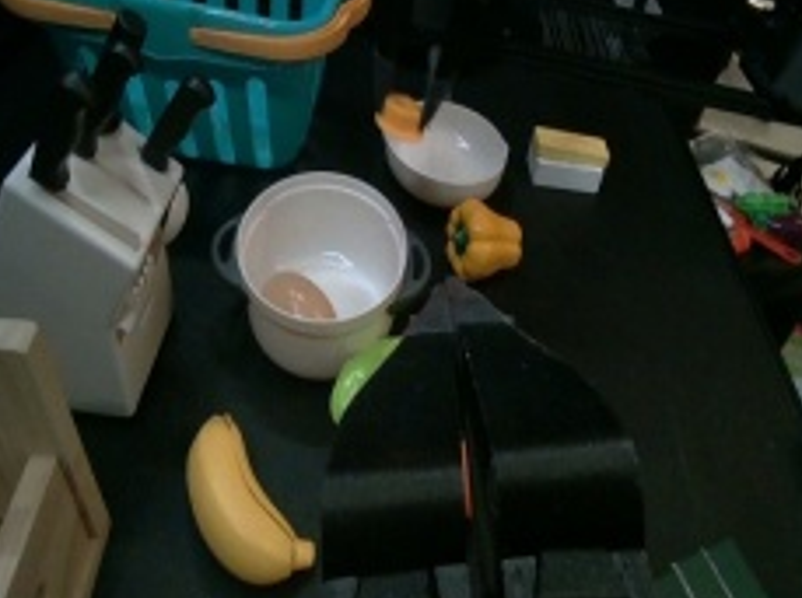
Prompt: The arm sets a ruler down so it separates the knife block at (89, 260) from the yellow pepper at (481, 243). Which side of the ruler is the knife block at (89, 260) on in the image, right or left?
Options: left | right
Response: left

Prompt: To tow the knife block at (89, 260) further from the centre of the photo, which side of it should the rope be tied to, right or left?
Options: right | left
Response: left

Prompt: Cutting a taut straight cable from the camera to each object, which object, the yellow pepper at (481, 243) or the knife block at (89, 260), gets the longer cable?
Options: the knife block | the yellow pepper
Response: the yellow pepper

